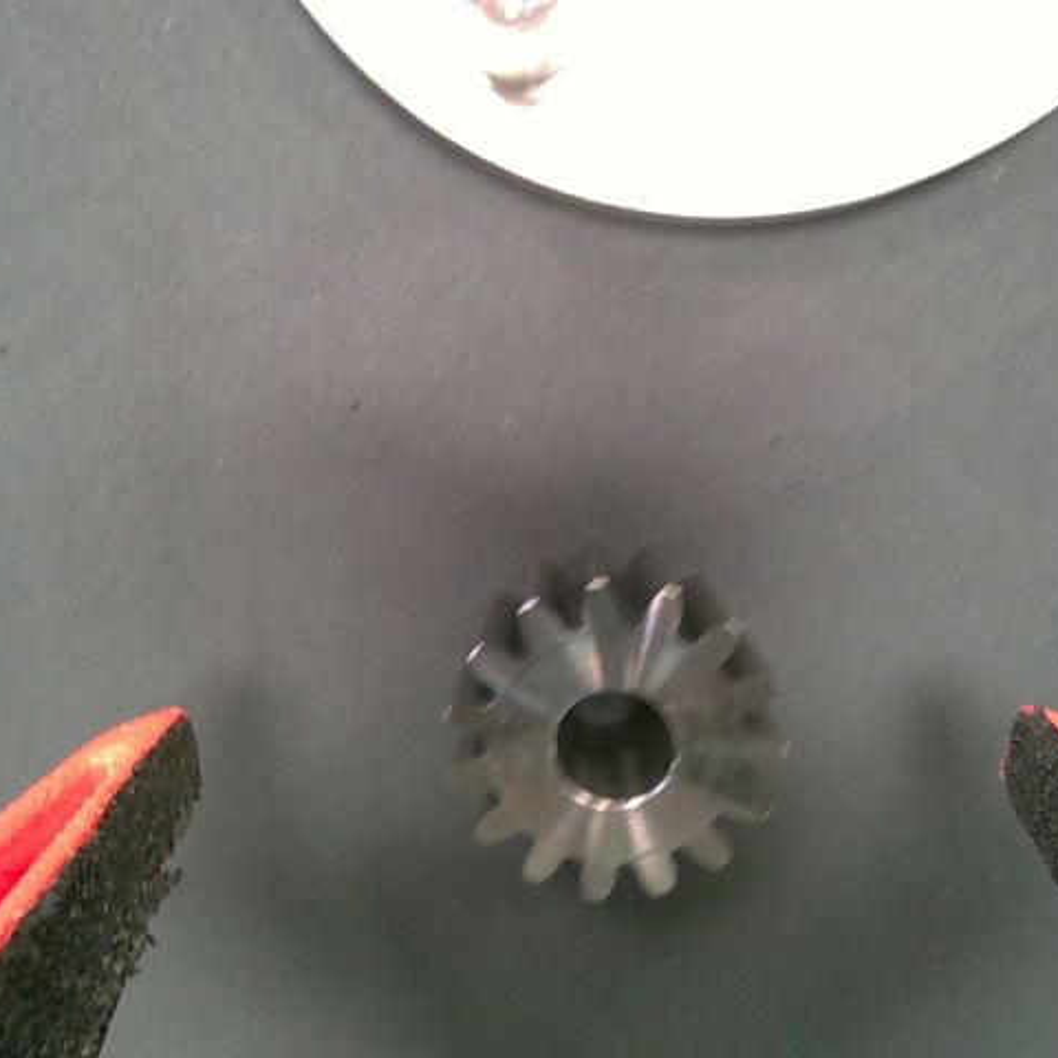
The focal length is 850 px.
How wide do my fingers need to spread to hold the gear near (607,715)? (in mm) About 40 mm.
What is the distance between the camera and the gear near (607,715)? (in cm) About 11.2 cm.
